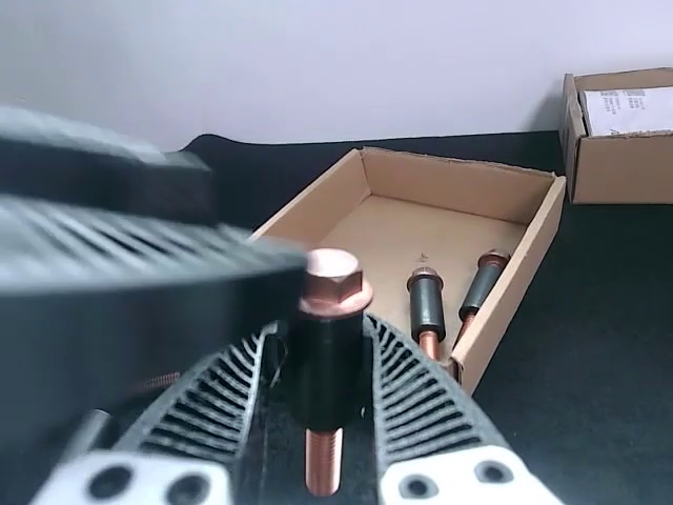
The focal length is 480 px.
the spot at (331, 81) distance from the held bolt seen at (333, 276) = 38 centimetres
the spot at (333, 431) depth = 13 centimetres
the black sleeve seen at (327, 368) distance to camera = 12 centimetres
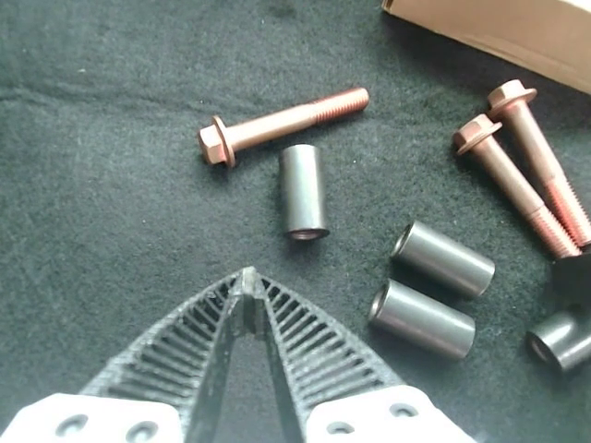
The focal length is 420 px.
the spot at (213, 371) distance from the upright-lying dark sleeve seen at (305, 193) = 8 centimetres
the copper bolt seen at (282, 125) depth = 17 centimetres
the spot at (249, 171) distance to camera = 17 centimetres
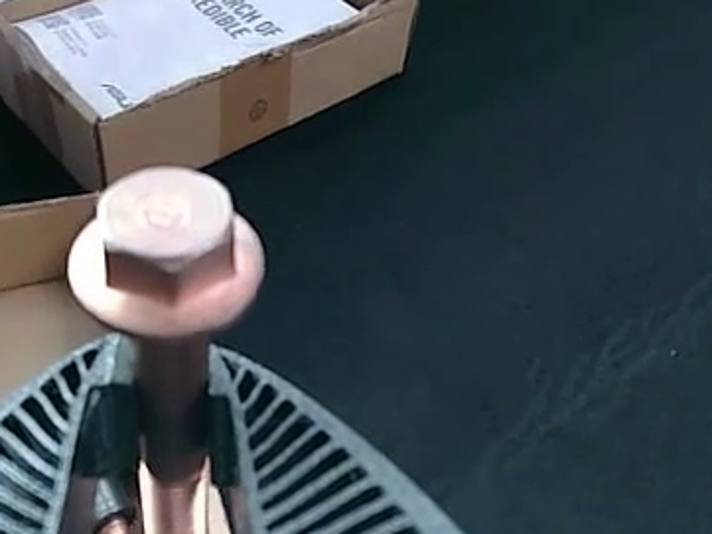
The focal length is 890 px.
the bolt seen at (164, 268) distance from the spot at (150, 60) = 35 centimetres
the bolt seen at (164, 268) depth = 9 centimetres
the spot at (588, 529) distance to camera = 32 centimetres
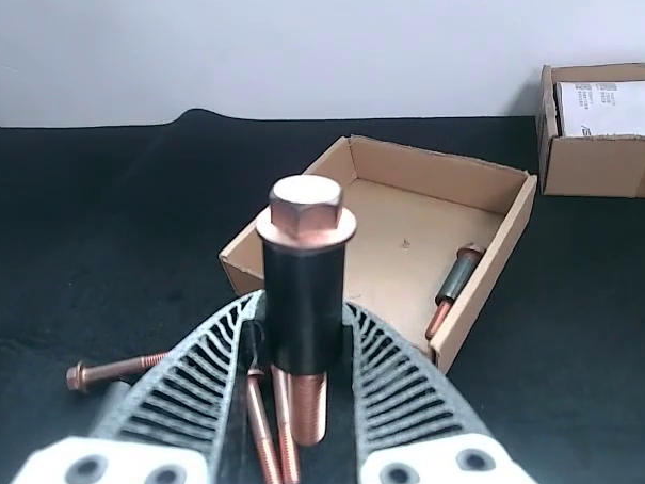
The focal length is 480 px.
the copper bolt seen at (306, 211) distance from the dark sleeve seen at (302, 301) = 2 centimetres
the copper bolt seen at (306, 211) depth = 10 centimetres
the dark sleeve seen at (302, 301) distance to camera = 11 centimetres
